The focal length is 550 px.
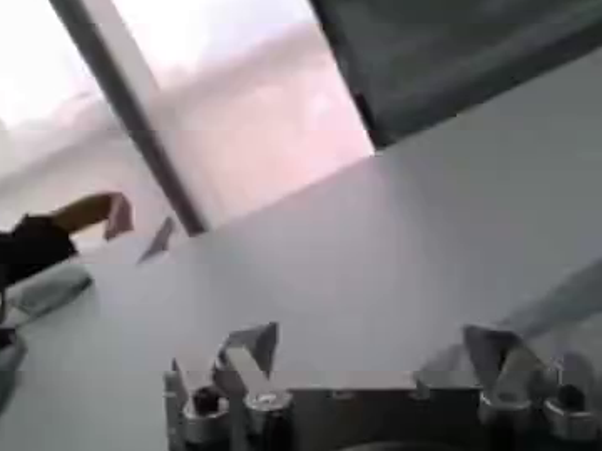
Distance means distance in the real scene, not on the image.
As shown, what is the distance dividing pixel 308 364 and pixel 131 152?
5.433ft

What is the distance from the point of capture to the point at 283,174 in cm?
185.6

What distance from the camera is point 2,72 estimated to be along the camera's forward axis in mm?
1791

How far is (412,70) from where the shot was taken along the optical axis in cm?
129.2

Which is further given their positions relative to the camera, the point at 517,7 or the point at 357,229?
the point at 517,7

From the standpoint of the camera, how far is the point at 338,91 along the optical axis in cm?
171.9

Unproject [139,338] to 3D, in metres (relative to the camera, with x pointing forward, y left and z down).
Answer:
(0.525, 0.148, 0.104)

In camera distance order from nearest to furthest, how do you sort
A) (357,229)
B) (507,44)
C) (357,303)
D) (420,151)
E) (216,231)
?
(357,303) → (357,229) → (420,151) → (216,231) → (507,44)

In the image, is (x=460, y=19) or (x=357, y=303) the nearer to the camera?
(x=357, y=303)

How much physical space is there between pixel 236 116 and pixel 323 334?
1494mm

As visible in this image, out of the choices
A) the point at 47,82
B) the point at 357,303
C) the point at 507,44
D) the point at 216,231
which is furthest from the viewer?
the point at 47,82

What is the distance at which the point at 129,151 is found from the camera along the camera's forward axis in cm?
187.4

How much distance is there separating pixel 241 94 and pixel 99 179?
582 mm

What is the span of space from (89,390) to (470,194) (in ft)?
1.18

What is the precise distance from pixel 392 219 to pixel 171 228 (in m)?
0.50

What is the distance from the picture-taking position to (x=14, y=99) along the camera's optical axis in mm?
1823

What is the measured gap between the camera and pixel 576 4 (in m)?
1.14

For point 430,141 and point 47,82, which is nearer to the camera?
point 430,141

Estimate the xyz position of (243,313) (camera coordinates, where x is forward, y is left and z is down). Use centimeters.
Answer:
(46.8, 4.7, 7.3)

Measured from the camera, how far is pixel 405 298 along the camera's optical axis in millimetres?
368

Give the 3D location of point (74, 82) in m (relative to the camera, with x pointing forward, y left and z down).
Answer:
(1.792, 0.720, -0.458)

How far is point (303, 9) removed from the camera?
1.63 m

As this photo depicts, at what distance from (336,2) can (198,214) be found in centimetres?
87.3
